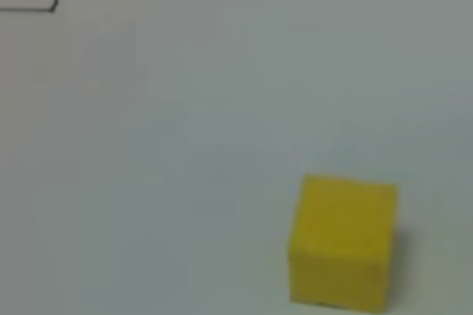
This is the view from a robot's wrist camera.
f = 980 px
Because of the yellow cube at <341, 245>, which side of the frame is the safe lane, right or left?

Left.

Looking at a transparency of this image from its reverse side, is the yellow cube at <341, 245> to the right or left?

Left.

